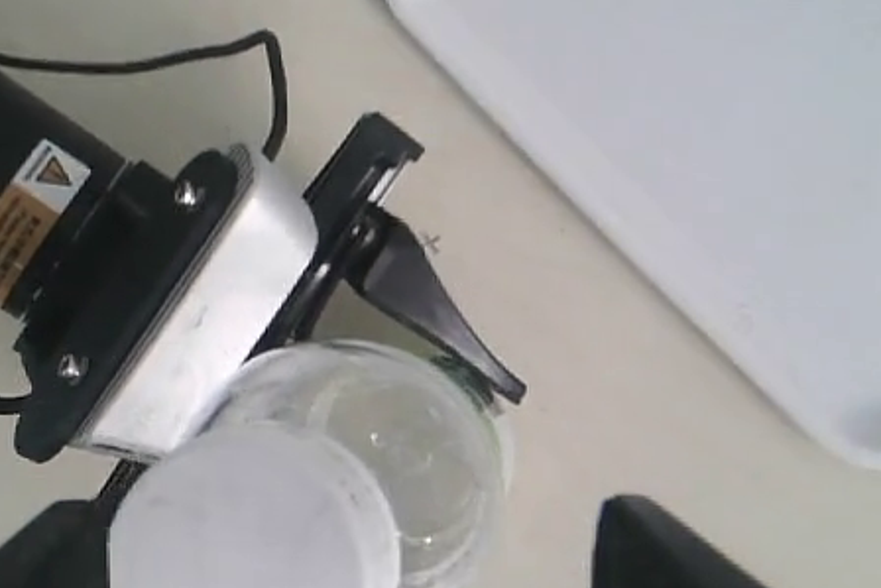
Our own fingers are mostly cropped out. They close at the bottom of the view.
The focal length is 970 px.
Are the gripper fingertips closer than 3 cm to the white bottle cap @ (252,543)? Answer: yes
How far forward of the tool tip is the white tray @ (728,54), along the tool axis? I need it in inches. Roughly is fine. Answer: 10
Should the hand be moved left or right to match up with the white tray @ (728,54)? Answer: right
